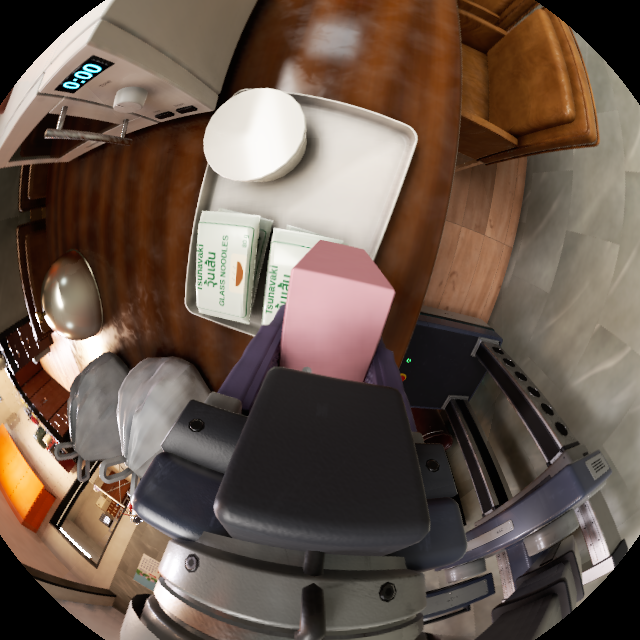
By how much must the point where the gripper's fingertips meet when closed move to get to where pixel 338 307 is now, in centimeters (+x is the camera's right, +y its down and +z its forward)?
(0.2, -0.8, -6.4)

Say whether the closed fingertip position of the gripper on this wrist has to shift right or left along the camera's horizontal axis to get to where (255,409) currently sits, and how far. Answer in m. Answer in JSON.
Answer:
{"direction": "left", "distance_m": 0.018}

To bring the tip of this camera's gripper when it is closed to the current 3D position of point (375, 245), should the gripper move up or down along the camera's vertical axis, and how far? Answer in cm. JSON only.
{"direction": "up", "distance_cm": 9.9}

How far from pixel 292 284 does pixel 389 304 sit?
45mm

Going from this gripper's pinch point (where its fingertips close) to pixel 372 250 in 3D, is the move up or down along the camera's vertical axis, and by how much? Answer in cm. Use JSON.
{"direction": "up", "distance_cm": 9.5}

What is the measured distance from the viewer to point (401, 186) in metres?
0.24

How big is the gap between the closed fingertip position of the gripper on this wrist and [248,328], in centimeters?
22.5

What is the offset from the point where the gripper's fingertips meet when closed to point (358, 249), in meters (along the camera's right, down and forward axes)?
(0.030, -0.069, 0.043)

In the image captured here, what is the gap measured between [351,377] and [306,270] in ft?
0.20

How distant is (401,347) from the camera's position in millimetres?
371

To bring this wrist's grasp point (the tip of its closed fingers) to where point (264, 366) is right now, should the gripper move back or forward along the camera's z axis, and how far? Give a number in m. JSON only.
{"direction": "back", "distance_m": 0.070}

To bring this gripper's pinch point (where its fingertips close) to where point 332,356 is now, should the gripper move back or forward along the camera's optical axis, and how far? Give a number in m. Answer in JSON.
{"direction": "back", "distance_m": 0.053}

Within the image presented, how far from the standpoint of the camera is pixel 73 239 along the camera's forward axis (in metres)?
0.33

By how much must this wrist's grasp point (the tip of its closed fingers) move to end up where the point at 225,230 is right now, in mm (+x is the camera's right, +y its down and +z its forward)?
(-121, -111, 84)

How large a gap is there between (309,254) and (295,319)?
4.7cm

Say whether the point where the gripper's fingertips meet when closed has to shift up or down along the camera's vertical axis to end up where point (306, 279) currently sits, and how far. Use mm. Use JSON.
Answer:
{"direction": "up", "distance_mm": 20}

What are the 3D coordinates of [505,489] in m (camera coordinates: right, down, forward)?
(0.718, 0.656, 0.518)

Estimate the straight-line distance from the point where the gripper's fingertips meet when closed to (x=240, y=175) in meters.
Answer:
0.20

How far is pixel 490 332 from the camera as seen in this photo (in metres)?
0.92

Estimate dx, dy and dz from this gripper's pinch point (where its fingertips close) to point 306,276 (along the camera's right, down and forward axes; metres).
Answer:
(-0.012, -0.021, -0.069)
